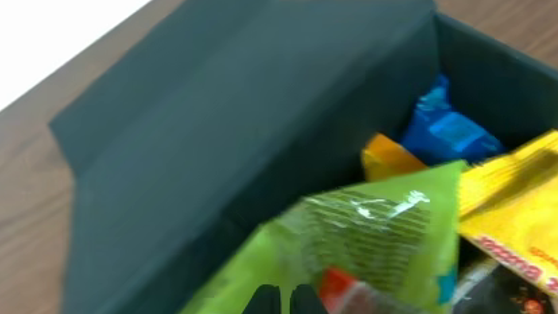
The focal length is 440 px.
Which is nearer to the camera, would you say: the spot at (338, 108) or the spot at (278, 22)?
spot at (338, 108)
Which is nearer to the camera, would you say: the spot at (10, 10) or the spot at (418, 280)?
spot at (418, 280)
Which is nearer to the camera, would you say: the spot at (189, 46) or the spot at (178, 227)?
spot at (178, 227)
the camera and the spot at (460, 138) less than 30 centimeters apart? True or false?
true
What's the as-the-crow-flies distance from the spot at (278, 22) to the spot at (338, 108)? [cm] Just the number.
12.7
